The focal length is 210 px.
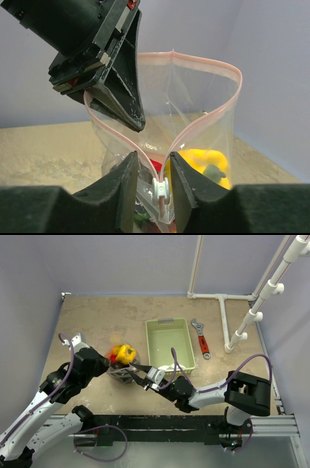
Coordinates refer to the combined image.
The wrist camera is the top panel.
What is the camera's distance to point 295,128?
0.617m

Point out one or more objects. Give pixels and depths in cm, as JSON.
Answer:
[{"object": "white slider", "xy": [159, 191], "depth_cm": 13.5}]

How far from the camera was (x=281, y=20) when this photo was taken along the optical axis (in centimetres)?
63.2

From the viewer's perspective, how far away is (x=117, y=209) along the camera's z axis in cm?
6.5

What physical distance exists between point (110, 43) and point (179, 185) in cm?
13.8

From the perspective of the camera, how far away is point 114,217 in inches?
2.43

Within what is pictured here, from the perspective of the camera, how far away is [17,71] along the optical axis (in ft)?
1.608

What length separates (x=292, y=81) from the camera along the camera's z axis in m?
0.615

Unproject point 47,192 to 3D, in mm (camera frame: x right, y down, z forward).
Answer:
(-17, 12, 33)

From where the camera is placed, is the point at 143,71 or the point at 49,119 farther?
the point at 49,119

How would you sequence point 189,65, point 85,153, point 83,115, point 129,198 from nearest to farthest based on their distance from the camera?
point 129,198, point 189,65, point 85,153, point 83,115

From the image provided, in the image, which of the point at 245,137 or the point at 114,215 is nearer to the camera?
the point at 114,215

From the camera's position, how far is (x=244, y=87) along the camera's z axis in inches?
29.53

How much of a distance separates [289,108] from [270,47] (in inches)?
7.99

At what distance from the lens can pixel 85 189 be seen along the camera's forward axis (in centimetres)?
7.8

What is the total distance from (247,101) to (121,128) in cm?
63.8

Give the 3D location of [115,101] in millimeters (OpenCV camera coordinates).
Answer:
(-36, -14, 194)

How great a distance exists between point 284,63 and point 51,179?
0.697 meters
